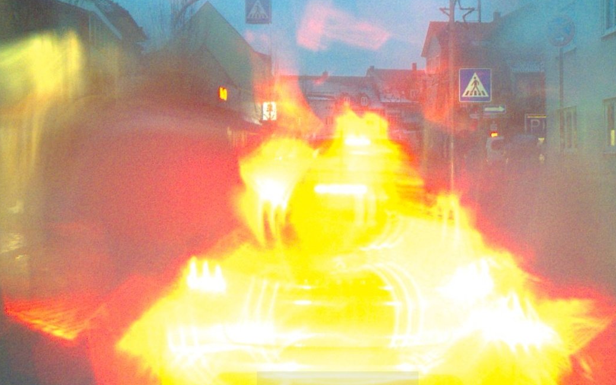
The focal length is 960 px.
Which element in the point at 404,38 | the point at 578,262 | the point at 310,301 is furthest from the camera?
the point at 404,38

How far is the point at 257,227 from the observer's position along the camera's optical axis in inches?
176

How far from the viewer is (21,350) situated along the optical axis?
7217 millimetres

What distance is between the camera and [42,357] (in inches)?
288

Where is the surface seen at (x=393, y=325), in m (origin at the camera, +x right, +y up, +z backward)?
(0.38, -0.56, -4.25)

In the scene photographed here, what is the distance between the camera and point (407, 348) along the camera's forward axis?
431 cm

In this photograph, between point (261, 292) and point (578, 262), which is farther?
point (578, 262)

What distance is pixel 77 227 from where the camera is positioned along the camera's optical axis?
1883 cm

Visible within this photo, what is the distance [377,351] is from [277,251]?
0.62 metres

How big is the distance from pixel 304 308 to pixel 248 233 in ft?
1.54

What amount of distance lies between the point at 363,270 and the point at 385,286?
118mm

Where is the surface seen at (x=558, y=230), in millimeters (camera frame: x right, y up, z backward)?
(4377, -633, -16560)

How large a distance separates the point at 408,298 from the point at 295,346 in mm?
535

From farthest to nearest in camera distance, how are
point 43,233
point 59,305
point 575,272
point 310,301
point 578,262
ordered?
point 43,233
point 578,262
point 575,272
point 59,305
point 310,301

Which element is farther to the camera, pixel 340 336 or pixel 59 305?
pixel 59 305

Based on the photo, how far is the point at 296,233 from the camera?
440cm

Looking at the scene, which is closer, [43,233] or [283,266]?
[283,266]

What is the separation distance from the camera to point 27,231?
18.0 meters

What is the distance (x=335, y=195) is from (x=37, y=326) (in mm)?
4704

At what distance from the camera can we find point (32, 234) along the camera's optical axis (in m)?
17.8

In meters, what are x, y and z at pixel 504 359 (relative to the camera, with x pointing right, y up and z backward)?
(0.89, -0.72, -4.31)

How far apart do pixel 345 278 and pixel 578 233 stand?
11682mm

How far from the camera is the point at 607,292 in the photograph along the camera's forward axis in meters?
9.48
